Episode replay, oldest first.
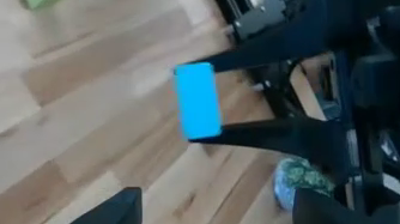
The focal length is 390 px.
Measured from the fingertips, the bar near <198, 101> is 0.060 m away.
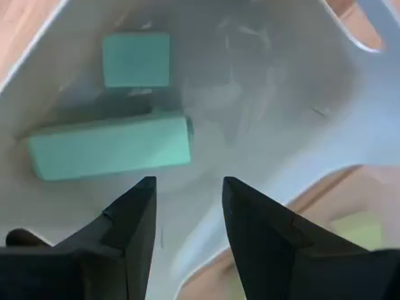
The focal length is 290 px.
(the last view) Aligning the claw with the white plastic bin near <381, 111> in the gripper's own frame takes 0.089 m right and 0.023 m up.
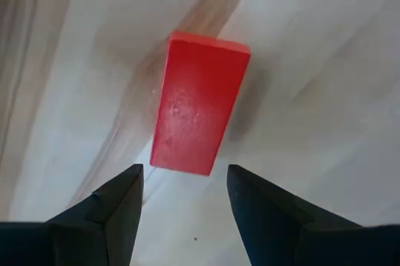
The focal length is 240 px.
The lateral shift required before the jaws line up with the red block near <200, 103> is 0.003 m right.
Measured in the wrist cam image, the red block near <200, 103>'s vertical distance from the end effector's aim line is 0.034 m up.
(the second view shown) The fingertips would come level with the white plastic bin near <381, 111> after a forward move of 0.034 m.
